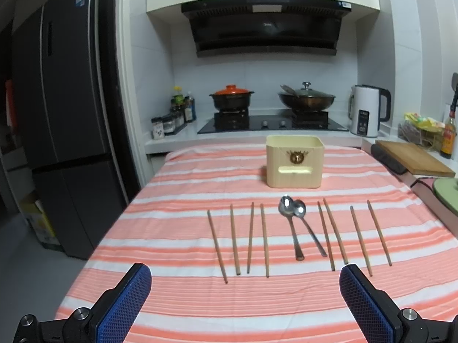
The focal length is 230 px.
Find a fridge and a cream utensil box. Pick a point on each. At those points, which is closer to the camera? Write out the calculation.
Fridge: pixel (70, 145), depth ~ 94.0 cm
Cream utensil box: pixel (293, 158), depth ~ 59.4 cm
Comparison: 59.4 < 94.0
Closer to the camera: cream utensil box
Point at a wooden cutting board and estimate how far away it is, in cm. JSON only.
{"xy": [409, 155], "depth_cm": 65.3}
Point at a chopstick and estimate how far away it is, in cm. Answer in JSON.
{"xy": [220, 260], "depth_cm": 40.7}
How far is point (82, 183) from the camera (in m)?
1.036
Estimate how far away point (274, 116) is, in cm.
135.7
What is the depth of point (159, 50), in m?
1.055
